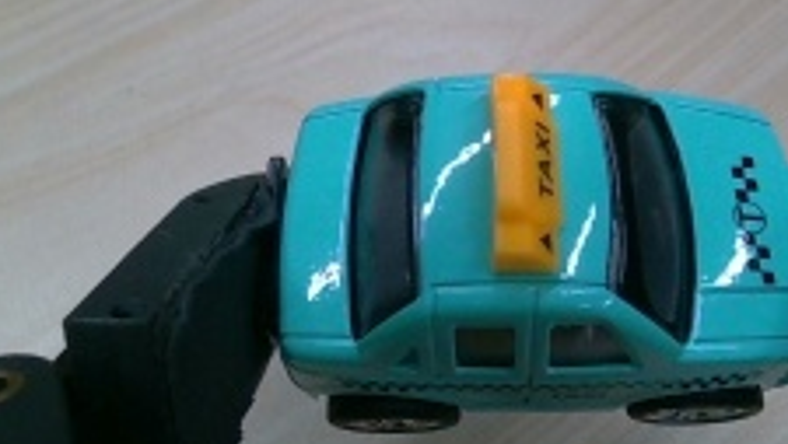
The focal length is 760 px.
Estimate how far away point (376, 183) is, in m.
0.080
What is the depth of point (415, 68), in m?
0.184
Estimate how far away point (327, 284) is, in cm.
7.6
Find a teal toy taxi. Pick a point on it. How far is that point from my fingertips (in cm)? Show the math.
Where the fingertips would meet: at (534, 239), depth ≈ 11.4 cm
Teal toy taxi: at (548, 260), depth ≈ 6.8 cm
Forward = object depth - fingertip depth = 6.8 - 11.4 = -4.6 cm
Right of the fingertips ≈ -0.3 cm
Down from the fingertips ≈ -0.1 cm
Straight-line distance = sqrt(forward^2 + right^2 + down^2) = sqrt((-4.6)^2 + (-0.3)^2 + (-0.1)^2) = 4.6 cm
